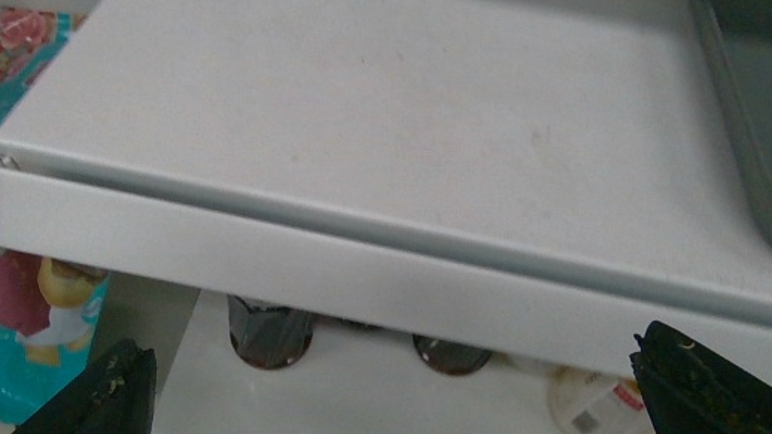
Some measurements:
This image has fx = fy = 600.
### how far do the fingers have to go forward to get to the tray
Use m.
Estimated 0.178 m.

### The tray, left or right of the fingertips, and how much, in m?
Estimate: 0.174 m right.

